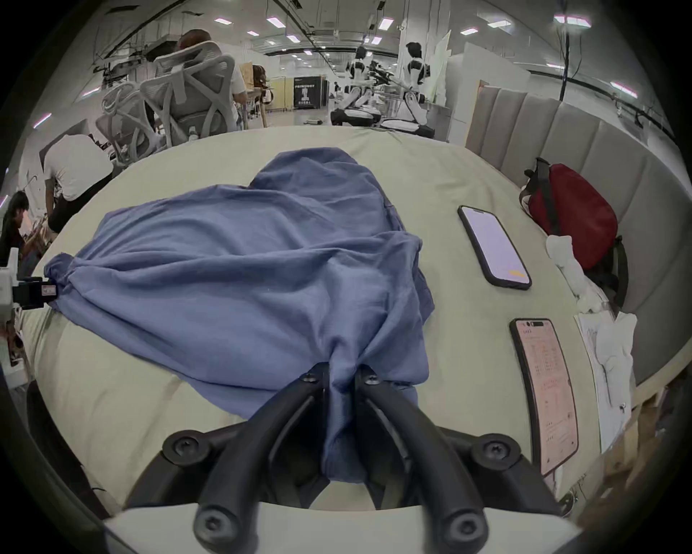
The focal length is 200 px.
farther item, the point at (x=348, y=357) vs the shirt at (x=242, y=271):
the shirt at (x=242, y=271)
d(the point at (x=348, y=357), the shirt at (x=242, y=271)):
111 mm
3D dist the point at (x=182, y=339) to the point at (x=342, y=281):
134 mm
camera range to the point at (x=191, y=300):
144 mm
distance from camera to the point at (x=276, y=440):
51 mm
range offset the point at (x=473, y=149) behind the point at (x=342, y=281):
532 mm
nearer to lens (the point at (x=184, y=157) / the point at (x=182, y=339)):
the point at (x=182, y=339)
